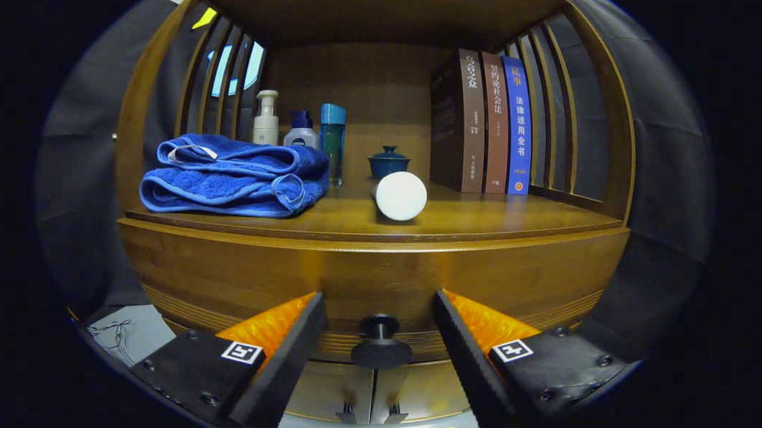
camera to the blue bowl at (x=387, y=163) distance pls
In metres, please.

0.371m.

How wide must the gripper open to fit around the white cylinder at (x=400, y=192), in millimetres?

37mm.

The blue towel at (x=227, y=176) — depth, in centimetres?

17.4cm.

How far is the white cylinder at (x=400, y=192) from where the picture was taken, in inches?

6.4in.

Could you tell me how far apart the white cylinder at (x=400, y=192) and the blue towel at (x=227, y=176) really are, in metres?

0.147m.

